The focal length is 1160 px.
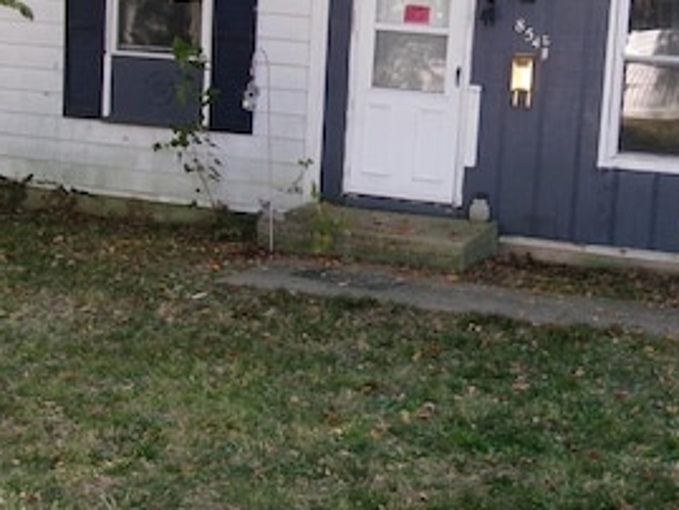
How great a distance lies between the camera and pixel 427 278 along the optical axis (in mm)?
7615

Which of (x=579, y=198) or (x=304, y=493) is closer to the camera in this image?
(x=304, y=493)

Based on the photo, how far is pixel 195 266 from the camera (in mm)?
7877

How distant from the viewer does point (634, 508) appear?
414 cm

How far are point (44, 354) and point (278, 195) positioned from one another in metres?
3.30

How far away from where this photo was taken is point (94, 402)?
515 centimetres

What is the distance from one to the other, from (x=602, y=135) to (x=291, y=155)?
7.70ft

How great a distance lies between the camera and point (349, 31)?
27.6 ft

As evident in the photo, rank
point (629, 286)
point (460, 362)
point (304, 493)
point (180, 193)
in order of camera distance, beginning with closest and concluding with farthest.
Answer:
point (304, 493) < point (460, 362) < point (629, 286) < point (180, 193)

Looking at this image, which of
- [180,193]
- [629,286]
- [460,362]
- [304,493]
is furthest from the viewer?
[180,193]

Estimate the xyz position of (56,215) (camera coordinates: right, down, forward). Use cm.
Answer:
(-226, -32, 941)

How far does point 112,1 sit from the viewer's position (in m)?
9.12

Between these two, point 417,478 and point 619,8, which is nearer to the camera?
point 417,478

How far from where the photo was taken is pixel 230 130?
351 inches

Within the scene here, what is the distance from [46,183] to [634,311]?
502cm

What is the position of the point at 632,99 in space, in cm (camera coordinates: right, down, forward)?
(201, -107, 779)

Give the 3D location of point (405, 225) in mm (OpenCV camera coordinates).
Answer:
(470, -209, 8191)

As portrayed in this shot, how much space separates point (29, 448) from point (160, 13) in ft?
17.0

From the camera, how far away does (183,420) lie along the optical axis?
16.3 ft

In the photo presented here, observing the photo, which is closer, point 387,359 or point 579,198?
point 387,359

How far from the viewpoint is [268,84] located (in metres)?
8.71

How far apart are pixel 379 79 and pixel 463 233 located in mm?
1369

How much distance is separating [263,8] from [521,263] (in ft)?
8.93
